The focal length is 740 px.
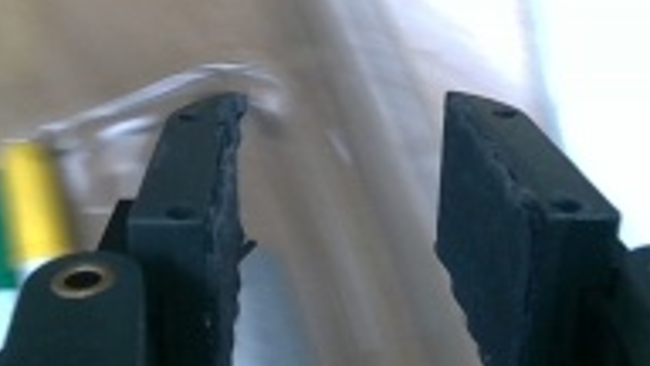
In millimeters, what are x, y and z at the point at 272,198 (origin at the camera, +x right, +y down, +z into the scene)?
(-19, 5, 264)

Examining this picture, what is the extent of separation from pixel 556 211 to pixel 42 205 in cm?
22.0

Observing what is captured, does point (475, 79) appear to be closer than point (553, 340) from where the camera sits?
No

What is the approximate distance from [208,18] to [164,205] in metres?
0.224

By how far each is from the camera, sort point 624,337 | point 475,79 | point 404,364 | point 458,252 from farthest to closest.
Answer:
point 475,79 → point 404,364 → point 458,252 → point 624,337

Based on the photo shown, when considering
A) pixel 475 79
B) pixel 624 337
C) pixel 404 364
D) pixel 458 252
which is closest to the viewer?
pixel 624 337

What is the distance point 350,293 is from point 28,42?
16.7 centimetres

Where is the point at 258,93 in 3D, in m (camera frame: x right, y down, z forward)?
(-0.025, -0.034, 0.277)

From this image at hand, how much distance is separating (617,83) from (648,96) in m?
0.010

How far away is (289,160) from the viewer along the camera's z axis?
26.8 centimetres

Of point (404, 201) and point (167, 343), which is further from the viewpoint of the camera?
point (404, 201)

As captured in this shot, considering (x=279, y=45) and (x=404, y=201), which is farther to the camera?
(x=279, y=45)

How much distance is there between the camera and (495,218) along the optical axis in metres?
0.084

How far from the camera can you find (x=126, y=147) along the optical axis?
276mm

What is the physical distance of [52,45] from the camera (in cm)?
29.3

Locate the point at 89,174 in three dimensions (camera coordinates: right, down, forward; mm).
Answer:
(-89, -3, 275)

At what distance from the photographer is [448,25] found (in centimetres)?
27.5

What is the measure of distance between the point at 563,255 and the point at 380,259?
181mm

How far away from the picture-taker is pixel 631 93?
252 mm

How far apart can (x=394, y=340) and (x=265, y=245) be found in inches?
2.10

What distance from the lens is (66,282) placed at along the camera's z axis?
7.0 centimetres

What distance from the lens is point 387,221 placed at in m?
0.258

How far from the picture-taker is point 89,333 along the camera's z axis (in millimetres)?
62
